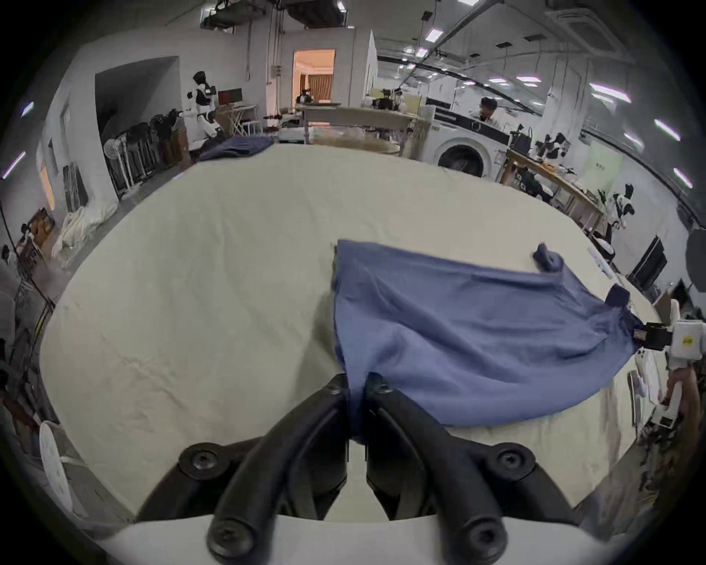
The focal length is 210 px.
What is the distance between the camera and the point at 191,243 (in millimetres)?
302

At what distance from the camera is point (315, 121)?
1.251 meters

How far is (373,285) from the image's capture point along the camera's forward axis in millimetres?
269

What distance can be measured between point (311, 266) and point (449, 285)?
189mm

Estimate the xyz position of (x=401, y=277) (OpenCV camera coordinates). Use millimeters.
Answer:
(65, -7, 279)

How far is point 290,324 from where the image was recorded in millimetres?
235

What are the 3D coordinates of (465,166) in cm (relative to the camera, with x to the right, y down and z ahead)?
(81.8, -85.3, 123.2)

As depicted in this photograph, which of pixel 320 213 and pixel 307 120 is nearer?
pixel 320 213

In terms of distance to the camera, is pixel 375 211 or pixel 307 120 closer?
pixel 375 211

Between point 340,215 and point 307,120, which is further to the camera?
point 307,120

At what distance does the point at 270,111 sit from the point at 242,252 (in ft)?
20.621

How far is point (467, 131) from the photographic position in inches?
39.80

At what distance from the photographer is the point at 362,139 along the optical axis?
1.587 m

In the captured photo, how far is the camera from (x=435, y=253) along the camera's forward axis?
35.3 centimetres

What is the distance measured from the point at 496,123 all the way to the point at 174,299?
3240mm

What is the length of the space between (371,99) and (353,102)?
3.566m

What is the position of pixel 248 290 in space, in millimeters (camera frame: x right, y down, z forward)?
(-140, 9, 257)

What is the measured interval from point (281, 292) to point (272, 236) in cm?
12.2

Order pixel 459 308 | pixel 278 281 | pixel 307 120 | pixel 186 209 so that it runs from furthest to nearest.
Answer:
pixel 307 120 > pixel 186 209 > pixel 278 281 > pixel 459 308

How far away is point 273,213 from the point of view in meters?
0.376

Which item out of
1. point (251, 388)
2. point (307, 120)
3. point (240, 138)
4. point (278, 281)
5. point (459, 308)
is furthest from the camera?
point (307, 120)

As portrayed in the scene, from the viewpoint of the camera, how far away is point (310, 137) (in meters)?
1.548

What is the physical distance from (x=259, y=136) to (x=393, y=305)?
3.242 ft
